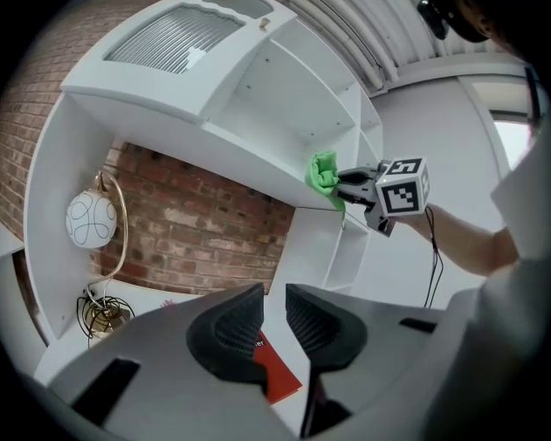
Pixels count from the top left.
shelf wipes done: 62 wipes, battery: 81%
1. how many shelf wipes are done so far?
62 wipes
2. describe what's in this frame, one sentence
A wide-angle wrist view of white shelving against a brick wall, with black gripper fingers at the bottom and a second gripper with a marker cube holding a green cloth against the shelves.
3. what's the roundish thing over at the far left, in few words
white ball-like object with dark curved lines
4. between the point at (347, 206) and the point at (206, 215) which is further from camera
the point at (206, 215)
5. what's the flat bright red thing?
It's a flat red item, maybe a folder or booklet, partly hidden behind the gripper fingers.
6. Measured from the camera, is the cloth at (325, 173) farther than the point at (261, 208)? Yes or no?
no
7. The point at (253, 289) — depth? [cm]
approx. 9.0cm
